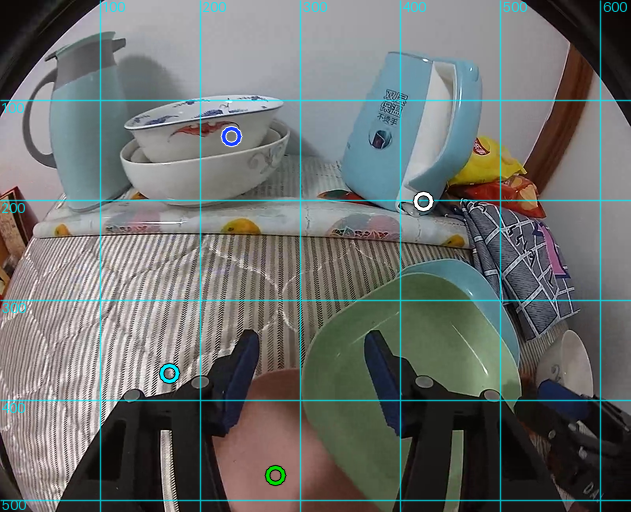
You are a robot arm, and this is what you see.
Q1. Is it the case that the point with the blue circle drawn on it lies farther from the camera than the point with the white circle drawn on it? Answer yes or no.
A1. no

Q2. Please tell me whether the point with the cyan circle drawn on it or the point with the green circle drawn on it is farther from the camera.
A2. point with the cyan circle drawn on it

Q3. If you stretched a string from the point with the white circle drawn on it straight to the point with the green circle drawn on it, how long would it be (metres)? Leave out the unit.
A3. 0.310

